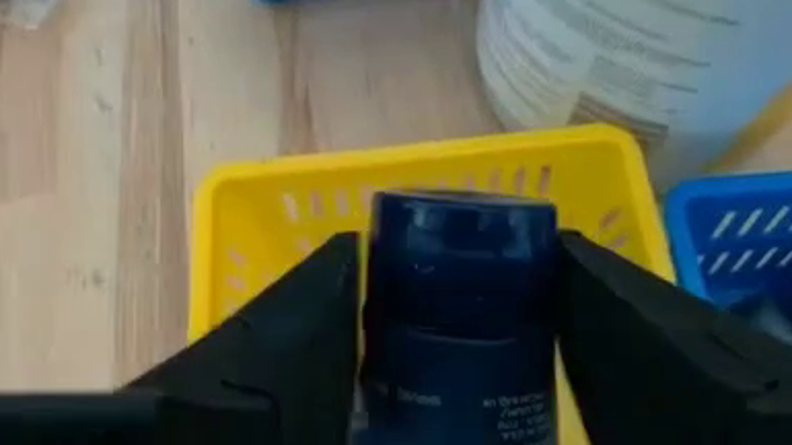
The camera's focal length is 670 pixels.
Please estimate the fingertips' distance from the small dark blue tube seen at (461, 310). 0.021 meters
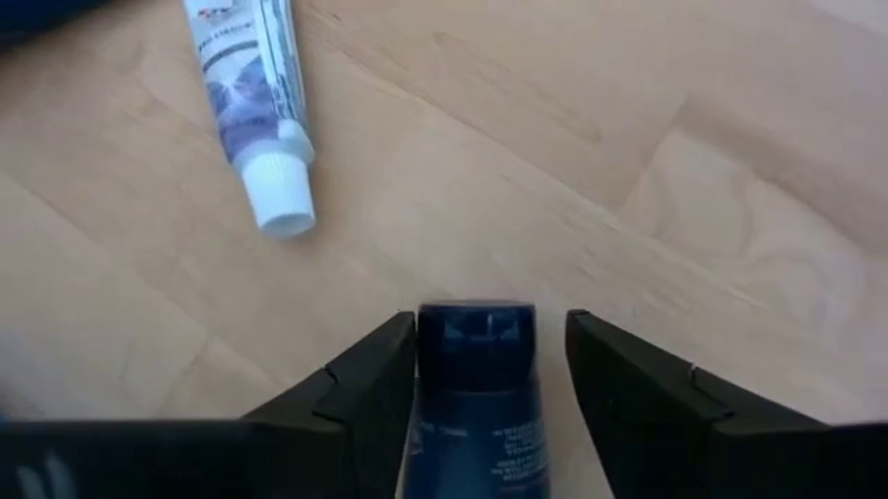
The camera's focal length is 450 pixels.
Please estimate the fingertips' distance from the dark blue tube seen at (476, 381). 0.016 meters
